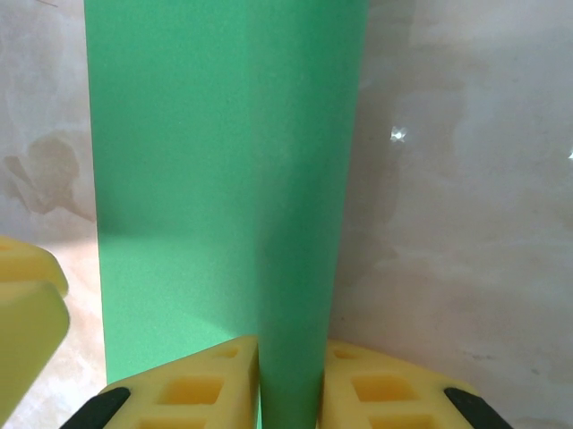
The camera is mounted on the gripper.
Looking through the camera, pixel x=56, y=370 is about 0.151 m away.
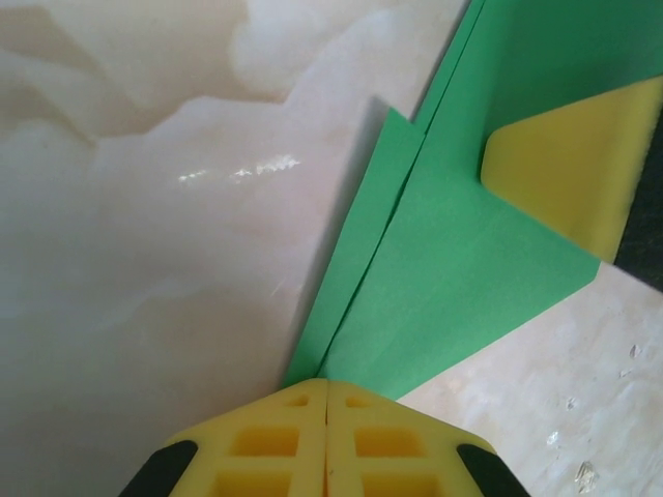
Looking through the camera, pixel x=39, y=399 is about 0.067 m away.
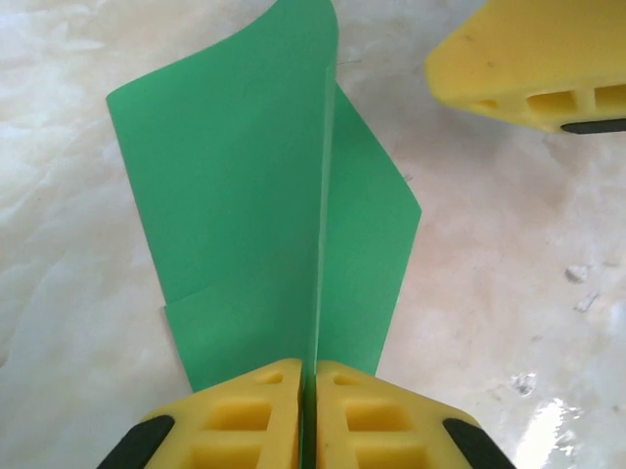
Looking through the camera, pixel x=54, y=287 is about 0.120 m away.
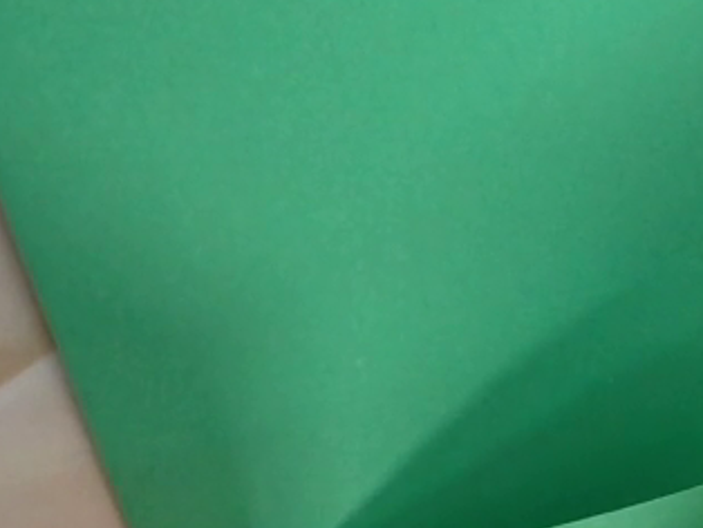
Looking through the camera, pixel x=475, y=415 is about 0.106 m away.
